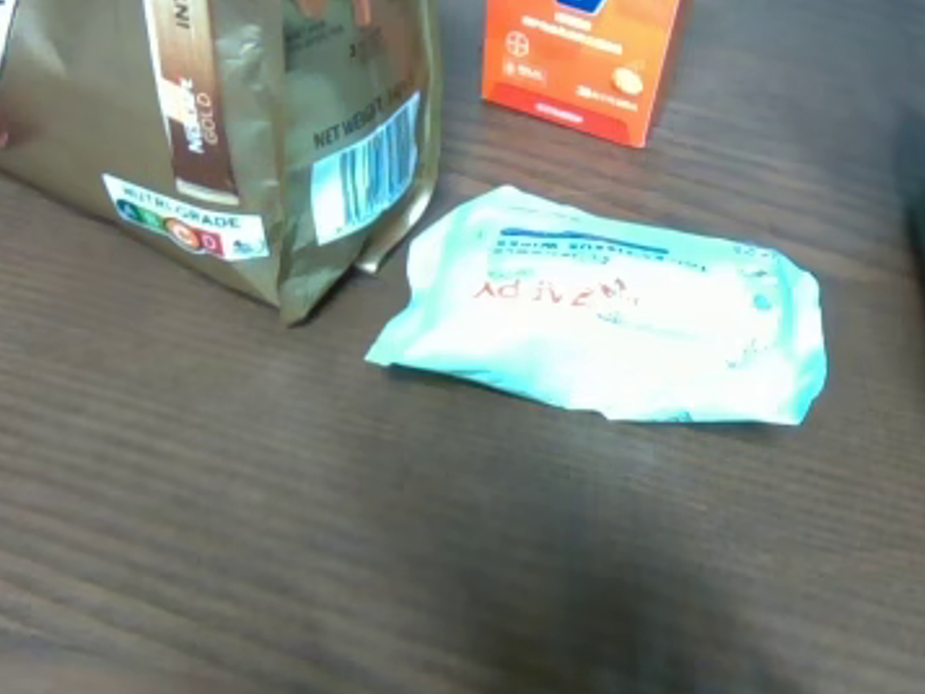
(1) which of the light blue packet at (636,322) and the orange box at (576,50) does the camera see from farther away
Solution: the orange box
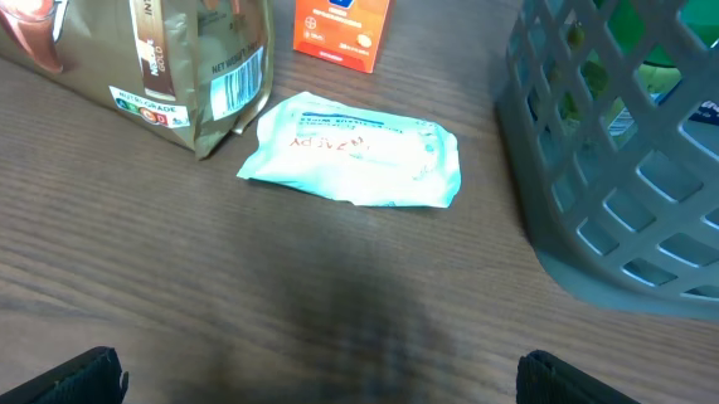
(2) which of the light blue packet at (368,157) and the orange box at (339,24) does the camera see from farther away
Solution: the orange box
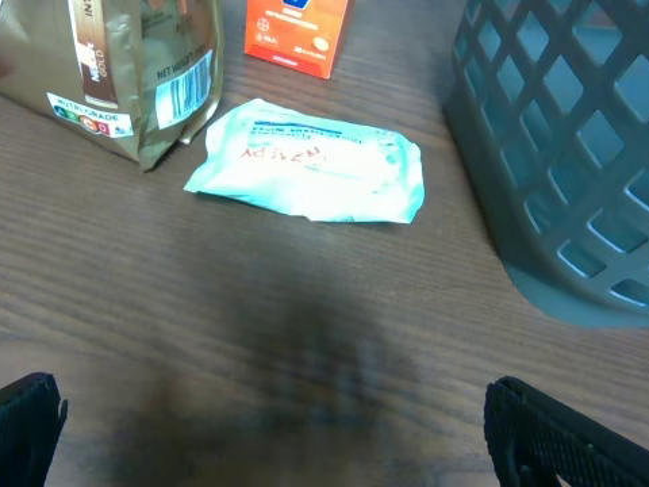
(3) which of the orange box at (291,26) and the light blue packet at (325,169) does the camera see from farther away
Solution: the orange box
